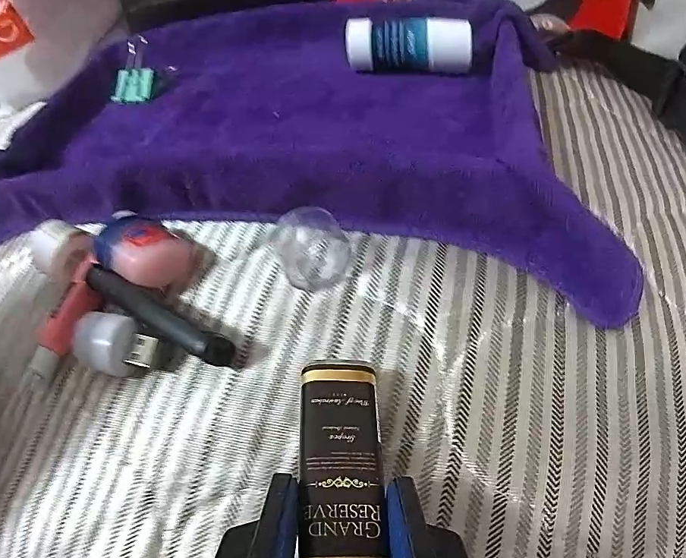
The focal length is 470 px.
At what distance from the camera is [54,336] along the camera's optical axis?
0.170 meters

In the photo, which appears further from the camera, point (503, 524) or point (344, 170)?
point (344, 170)

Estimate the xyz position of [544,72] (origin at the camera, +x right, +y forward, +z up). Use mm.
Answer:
(138, 284, 151)

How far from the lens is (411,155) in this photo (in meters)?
0.167

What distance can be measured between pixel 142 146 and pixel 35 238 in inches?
3.90

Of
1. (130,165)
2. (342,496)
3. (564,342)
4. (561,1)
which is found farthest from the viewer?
(561,1)

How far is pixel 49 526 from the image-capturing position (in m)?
0.127

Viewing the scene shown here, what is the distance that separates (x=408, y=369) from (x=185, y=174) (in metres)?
0.124

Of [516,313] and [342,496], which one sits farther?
[516,313]

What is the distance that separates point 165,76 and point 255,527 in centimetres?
35.6

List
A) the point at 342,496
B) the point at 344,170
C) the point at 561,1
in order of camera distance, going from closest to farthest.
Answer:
the point at 342,496 < the point at 344,170 < the point at 561,1

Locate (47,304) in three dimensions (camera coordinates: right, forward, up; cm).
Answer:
(-14.7, 20.0, -0.6)

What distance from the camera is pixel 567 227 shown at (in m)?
0.150

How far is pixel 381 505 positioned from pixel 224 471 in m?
0.057

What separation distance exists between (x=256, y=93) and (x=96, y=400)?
212mm

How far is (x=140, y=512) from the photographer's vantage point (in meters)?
0.129

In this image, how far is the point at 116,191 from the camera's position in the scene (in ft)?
0.668

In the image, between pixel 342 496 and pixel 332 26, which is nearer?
pixel 342 496

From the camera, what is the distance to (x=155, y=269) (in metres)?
0.175

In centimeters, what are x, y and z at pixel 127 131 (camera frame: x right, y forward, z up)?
(-14.6, 28.8, 10.7)

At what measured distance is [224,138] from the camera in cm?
25.4

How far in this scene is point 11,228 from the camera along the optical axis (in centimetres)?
24.1

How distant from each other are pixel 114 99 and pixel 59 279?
0.677ft
